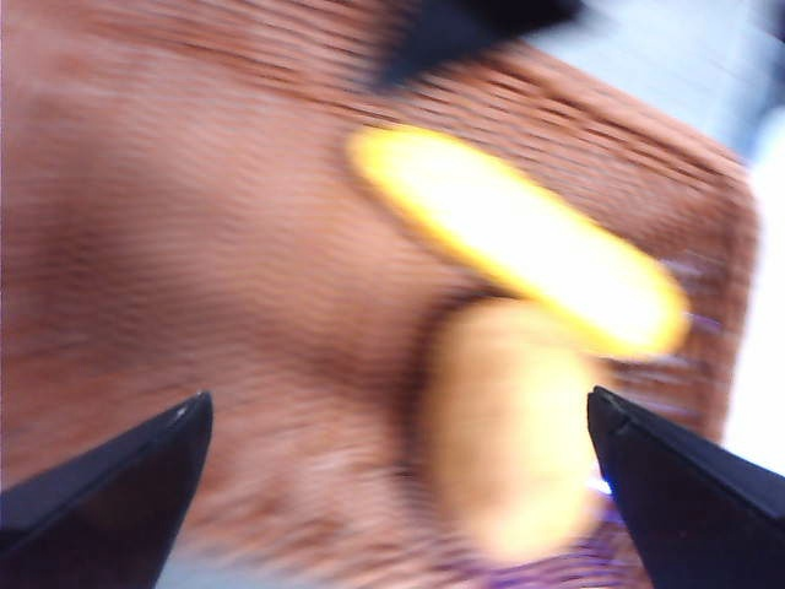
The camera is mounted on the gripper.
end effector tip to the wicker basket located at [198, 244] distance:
12.4 cm
